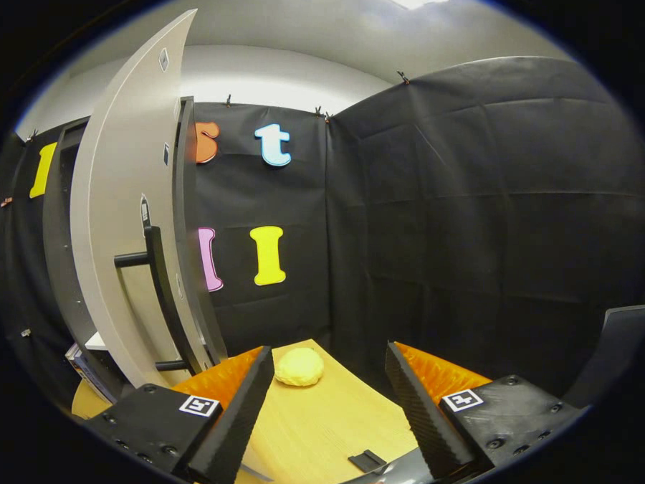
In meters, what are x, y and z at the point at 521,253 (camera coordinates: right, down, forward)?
(0.558, 0.034, 0.463)

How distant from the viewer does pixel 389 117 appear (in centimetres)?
80.9

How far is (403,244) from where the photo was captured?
845 millimetres

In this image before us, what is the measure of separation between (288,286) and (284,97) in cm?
126.5

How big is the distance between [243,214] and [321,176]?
0.501 meters

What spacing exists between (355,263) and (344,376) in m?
0.608

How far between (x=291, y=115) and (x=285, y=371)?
1394 millimetres

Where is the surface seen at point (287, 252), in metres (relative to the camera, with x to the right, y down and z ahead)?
(-0.179, 0.063, 1.170)

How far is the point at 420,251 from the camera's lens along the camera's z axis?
2.565ft

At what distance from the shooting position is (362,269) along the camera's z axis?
1.072m

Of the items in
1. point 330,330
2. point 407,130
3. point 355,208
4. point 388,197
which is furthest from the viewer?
point 330,330

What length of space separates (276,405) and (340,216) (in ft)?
3.297

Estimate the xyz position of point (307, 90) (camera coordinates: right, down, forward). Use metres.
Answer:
(-0.104, -1.124, 1.193)

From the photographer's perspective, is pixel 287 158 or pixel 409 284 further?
pixel 287 158

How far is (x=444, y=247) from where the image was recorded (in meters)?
0.692

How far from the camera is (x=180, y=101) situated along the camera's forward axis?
0.334 m

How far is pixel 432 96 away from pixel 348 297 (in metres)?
1.136

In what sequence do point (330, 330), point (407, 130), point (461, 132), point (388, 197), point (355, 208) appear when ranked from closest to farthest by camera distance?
point (461, 132), point (407, 130), point (388, 197), point (355, 208), point (330, 330)

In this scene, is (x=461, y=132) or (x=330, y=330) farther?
(x=330, y=330)

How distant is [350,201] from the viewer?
1.103m

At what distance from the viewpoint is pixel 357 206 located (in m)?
1.064

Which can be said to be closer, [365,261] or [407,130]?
[407,130]

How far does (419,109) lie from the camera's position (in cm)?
67.5
